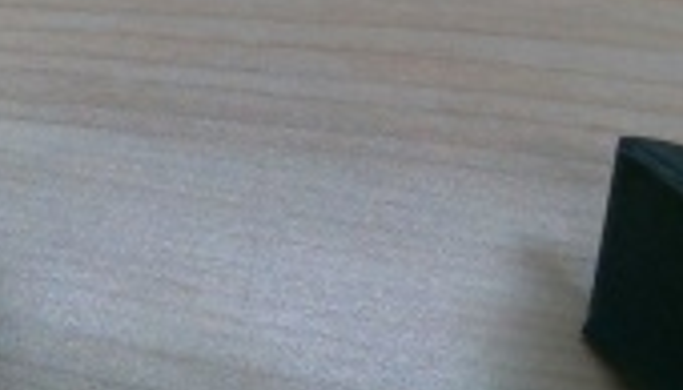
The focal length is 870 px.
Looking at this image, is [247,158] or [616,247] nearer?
[616,247]

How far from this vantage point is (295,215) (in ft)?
0.364

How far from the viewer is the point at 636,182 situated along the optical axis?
0.090 m

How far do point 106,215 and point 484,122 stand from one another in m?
0.052

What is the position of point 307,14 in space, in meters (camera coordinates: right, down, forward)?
(-0.005, -0.026, 0.124)

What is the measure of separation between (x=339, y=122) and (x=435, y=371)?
0.034m

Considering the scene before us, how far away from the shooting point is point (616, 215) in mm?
93

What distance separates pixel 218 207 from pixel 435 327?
3.0 cm

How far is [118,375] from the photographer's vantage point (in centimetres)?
9.9

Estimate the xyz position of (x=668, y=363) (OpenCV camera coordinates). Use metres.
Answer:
(0.029, 0.015, 0.087)

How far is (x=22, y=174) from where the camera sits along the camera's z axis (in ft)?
0.351

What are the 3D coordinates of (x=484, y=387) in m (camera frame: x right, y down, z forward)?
(0.016, 0.022, 0.106)

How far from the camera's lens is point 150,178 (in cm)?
11.0

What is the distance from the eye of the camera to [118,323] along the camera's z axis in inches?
3.99

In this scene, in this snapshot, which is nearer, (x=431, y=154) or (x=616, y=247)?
(x=616, y=247)

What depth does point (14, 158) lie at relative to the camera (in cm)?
10.8

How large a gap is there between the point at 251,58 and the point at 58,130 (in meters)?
0.028

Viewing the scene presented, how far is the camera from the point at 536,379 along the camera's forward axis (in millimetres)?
107

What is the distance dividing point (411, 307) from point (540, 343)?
0.60 inches
